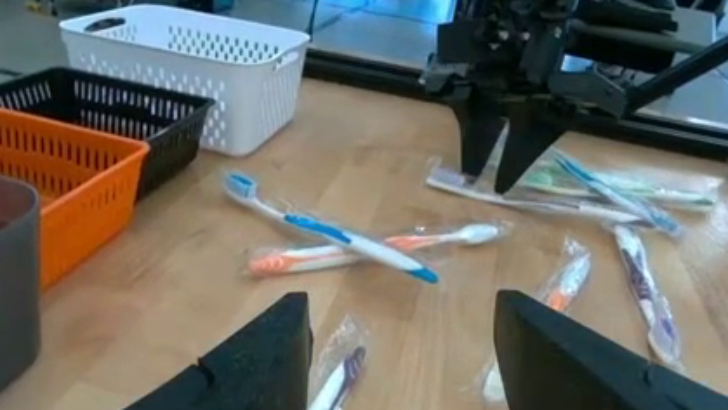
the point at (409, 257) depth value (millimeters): 352
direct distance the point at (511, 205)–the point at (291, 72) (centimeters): 23
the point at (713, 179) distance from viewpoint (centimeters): 60
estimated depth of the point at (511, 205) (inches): 19
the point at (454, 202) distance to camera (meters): 0.47
